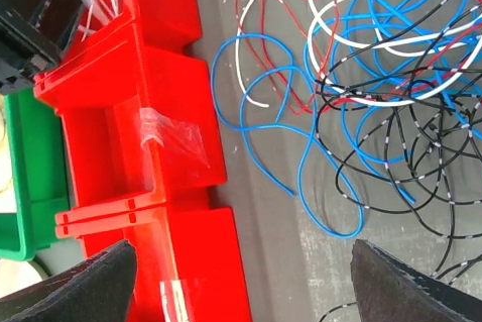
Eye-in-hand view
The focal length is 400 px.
the red divided bin at (189,314) left/right from fingers: 4 cm to the left
gripper lateral delta to the red compartment tray at (144,144): 7 cm to the left
the red divided bin at (189,314) z distance from camera: 26 cm
the red compartment tray at (144,144) depth along approach from the fingertips: 11 cm
